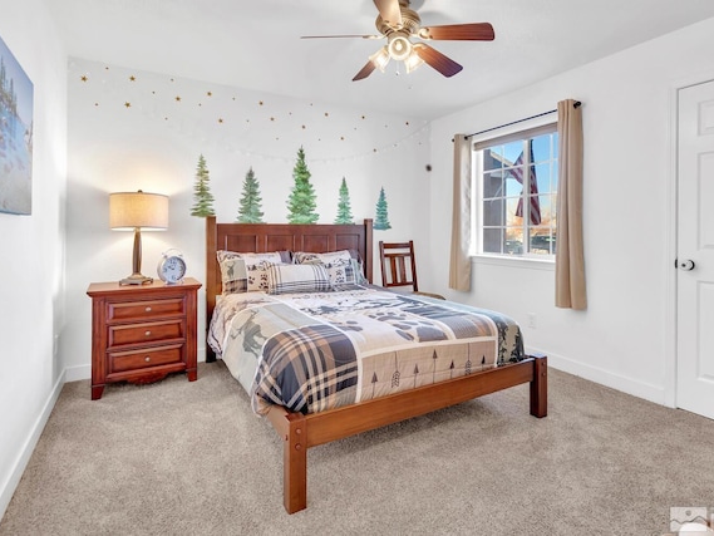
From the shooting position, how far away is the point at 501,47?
294 cm

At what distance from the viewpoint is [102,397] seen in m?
2.98

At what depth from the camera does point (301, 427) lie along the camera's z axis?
5.93 ft

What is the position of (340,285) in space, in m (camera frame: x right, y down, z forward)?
(-0.14, 0.15, 3.72)

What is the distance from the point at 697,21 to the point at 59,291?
4.62 m

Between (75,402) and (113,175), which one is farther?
(113,175)

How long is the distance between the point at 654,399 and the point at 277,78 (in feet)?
12.4

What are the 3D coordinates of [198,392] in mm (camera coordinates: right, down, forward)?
(-1131, 891, 3092)

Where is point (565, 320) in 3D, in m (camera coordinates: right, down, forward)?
(1.74, 0.44, 3.48)

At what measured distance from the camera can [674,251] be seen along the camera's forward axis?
107 inches

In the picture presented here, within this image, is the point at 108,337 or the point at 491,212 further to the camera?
the point at 491,212

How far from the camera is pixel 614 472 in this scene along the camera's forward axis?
1.99m

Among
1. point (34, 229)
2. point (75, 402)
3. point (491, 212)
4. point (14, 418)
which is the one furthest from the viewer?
point (491, 212)

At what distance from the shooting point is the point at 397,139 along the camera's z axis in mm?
4689

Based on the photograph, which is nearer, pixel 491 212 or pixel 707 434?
pixel 707 434

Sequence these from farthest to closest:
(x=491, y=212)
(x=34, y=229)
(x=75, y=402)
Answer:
1. (x=491, y=212)
2. (x=75, y=402)
3. (x=34, y=229)

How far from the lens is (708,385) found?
258cm

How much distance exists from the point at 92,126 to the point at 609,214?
4027 millimetres

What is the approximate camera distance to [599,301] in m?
3.21

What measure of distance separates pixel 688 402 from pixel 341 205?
327 centimetres

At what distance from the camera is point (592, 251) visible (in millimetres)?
3238

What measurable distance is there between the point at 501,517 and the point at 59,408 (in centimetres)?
272

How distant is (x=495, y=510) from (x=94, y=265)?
331 cm
